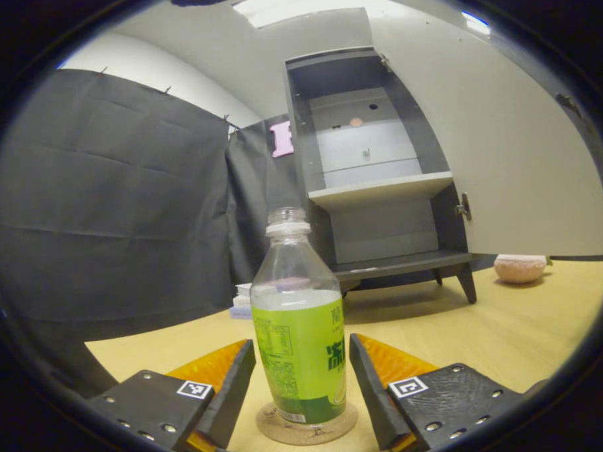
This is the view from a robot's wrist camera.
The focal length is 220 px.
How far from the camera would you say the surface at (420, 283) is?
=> 69.2 cm
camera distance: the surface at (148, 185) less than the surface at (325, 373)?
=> no
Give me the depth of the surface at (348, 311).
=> 56.4 cm
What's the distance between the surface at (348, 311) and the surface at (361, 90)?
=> 105.3 cm
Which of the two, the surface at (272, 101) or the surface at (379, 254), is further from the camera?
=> the surface at (272, 101)
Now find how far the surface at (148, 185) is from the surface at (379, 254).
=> 110.7 cm
